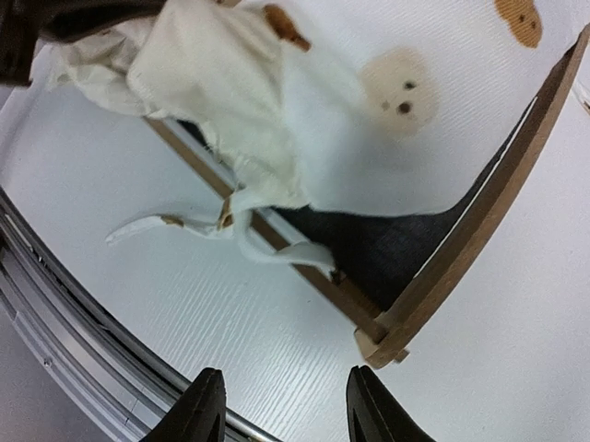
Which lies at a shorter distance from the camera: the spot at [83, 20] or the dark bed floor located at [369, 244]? The spot at [83, 20].
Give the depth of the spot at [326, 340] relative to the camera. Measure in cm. ~25.1cm.
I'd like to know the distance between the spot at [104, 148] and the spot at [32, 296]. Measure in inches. ~8.1in.
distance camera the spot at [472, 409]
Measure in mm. ~215mm.
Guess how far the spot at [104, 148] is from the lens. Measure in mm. ~330mm.
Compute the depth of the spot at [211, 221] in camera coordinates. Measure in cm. ~28.8cm.
